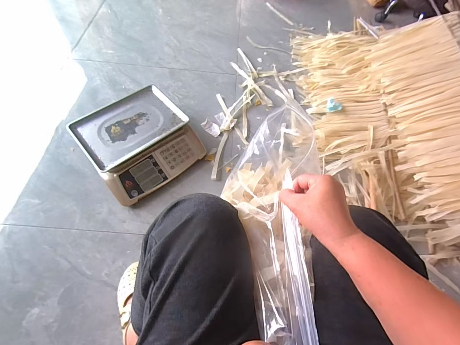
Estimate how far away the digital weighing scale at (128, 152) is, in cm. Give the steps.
Endpoints: (95, 170), (181, 110)
True size: about 37.1 cm
Size in pixels = sqrt((181 - 95)^2 + (170 - 110)^2) = 105 px
Focal length: about 240 px
Distance = focal length * true size / size in pixels = 240 * 37.1 / 105 = 84.8 cm
